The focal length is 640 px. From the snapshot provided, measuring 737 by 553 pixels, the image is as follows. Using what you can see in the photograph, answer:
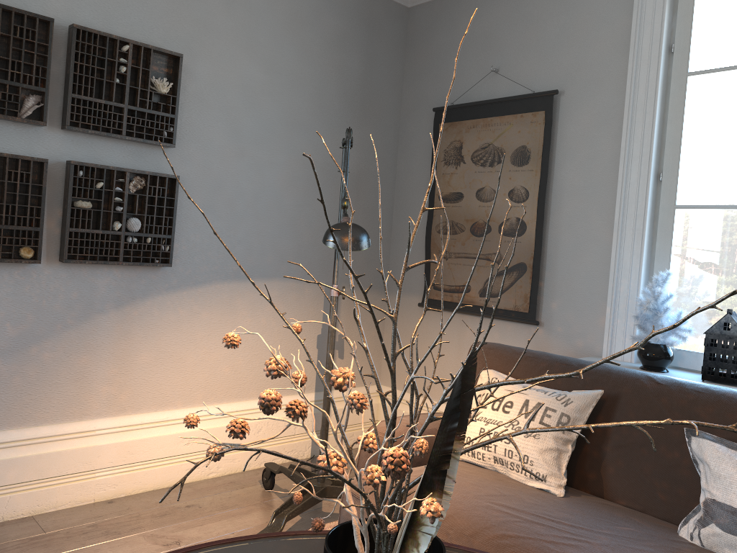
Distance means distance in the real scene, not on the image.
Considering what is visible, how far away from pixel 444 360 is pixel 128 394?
1659mm

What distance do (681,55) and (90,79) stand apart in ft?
8.09

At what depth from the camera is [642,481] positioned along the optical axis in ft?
6.80

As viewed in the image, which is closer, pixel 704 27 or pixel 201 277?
pixel 704 27

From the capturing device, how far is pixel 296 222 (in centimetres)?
342

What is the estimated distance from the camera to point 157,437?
9.63ft

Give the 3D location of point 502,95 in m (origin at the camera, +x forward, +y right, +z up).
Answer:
(3.33, 0.70, 0.92)

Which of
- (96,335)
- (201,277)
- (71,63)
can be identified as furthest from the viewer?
(201,277)

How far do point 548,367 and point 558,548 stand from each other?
2.76ft

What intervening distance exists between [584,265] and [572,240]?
13 centimetres

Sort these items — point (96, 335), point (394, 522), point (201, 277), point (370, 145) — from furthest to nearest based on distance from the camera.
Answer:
1. point (370, 145)
2. point (201, 277)
3. point (96, 335)
4. point (394, 522)

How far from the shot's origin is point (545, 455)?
2131mm

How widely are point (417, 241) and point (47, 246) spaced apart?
6.46 feet

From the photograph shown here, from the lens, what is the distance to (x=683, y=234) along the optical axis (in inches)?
106

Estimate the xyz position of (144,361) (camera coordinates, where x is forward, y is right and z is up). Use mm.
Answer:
(2908, -1021, -407)

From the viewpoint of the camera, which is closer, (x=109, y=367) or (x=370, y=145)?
(x=109, y=367)

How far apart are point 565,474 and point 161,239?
75.8 inches

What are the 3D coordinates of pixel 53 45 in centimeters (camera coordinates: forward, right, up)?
(255, -126, 91)

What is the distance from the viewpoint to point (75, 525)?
2.53 m

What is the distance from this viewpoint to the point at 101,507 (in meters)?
2.71

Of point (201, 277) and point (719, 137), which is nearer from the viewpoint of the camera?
point (719, 137)

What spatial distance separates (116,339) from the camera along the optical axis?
281 centimetres

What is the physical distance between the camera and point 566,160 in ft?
10.0
